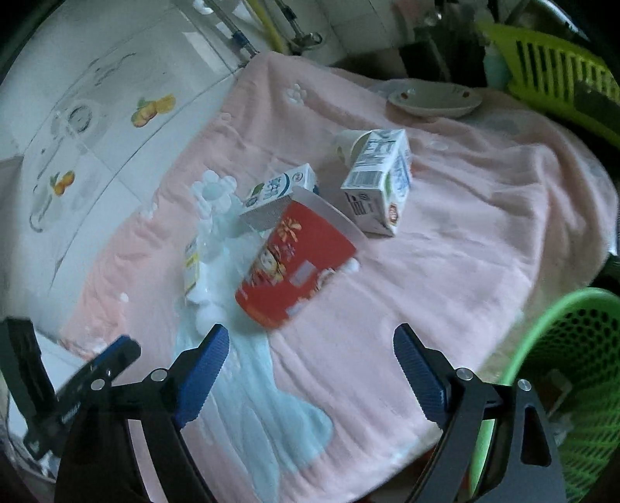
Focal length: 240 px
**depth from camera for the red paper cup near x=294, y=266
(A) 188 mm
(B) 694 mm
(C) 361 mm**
A

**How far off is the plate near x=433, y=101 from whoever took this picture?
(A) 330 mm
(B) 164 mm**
A

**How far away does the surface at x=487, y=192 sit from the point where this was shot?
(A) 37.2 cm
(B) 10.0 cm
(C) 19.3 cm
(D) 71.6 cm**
C

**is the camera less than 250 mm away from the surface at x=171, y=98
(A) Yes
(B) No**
B

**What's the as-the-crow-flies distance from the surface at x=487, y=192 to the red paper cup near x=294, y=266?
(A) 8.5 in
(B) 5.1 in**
A

